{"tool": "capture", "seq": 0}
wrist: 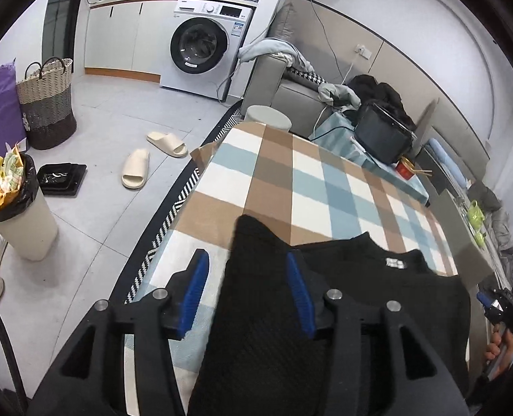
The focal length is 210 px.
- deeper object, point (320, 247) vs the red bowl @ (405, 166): The red bowl @ (405, 166)
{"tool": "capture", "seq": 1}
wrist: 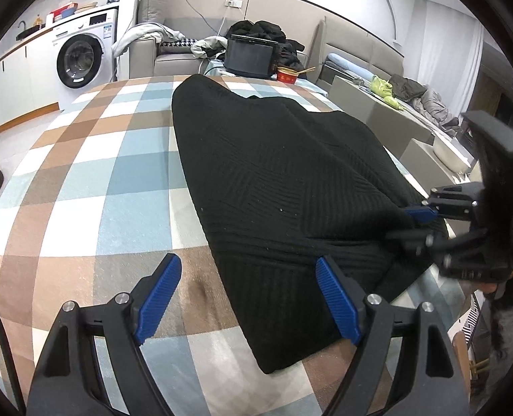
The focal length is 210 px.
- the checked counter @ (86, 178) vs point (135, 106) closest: The checked counter @ (86, 178)
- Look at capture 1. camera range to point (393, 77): 195.2 centimetres
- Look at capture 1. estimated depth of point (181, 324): 10.3 centimetres
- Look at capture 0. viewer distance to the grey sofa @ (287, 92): 121.2 centimetres
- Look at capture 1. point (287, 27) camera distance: 174.6 centimetres
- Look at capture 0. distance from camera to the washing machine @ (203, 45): 120.8 centimetres
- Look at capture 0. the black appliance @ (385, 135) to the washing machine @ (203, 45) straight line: 143.2 centimetres
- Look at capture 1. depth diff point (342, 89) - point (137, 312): 72.8 centimetres
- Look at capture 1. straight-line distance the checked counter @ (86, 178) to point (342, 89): 99.7 centimetres
